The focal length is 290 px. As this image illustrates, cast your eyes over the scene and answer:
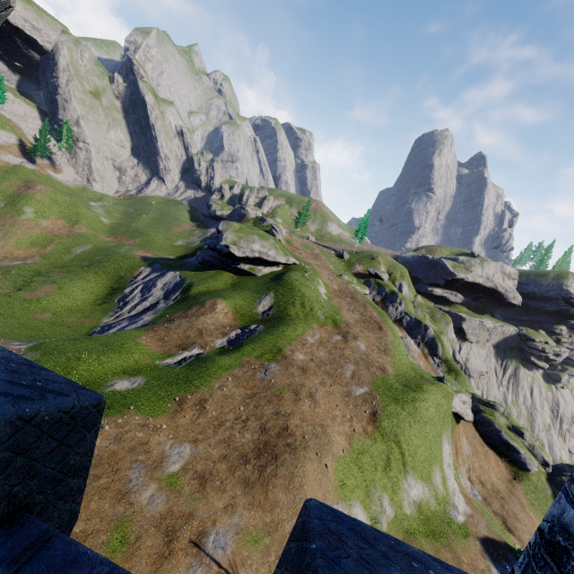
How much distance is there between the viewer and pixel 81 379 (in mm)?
21219

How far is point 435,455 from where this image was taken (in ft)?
79.3

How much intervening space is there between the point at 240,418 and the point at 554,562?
61.6 ft

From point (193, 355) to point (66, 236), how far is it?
146 feet

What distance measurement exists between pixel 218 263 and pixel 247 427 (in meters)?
30.7

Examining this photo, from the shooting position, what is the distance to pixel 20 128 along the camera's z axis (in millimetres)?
66250

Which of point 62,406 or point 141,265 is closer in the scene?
point 62,406

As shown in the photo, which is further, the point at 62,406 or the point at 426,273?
the point at 426,273

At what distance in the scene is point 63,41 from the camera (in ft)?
243

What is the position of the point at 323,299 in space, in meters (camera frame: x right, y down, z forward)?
(4.91, 1.64, 38.78)

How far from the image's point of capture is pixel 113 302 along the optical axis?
40656 mm

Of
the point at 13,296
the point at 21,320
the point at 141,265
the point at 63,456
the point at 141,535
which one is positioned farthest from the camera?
the point at 141,265

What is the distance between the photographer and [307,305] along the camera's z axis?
3603 centimetres

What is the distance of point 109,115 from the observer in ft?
257

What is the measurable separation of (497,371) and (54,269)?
295 ft

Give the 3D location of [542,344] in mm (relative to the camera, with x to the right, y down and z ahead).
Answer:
(57178, 12963, 64312)

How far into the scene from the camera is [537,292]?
218ft

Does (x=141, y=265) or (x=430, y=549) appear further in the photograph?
(x=141, y=265)

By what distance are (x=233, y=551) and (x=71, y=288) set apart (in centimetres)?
4116

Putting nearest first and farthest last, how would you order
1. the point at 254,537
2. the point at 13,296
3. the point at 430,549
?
the point at 254,537 → the point at 430,549 → the point at 13,296

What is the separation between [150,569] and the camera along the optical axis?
11172 millimetres

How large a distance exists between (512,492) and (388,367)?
58.5ft

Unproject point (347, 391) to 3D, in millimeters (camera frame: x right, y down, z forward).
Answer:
(5204, 8982, 24672)
